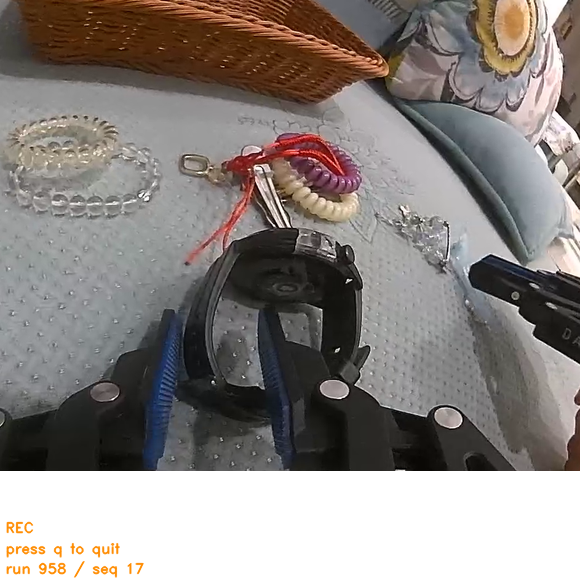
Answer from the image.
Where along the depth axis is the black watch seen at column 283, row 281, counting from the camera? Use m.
0.139 m
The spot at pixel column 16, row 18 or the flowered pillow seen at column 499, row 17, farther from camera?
The flowered pillow seen at column 499, row 17
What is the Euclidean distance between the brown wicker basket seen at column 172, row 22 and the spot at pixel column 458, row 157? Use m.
0.408 m
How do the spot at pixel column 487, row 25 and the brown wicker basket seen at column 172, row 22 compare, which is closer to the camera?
The brown wicker basket seen at column 172, row 22
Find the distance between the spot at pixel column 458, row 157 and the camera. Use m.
0.466 m
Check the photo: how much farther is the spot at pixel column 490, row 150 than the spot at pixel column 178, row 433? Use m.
0.342 m
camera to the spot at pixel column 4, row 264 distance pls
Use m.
0.105 m
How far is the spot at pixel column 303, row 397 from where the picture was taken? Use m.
0.077 m
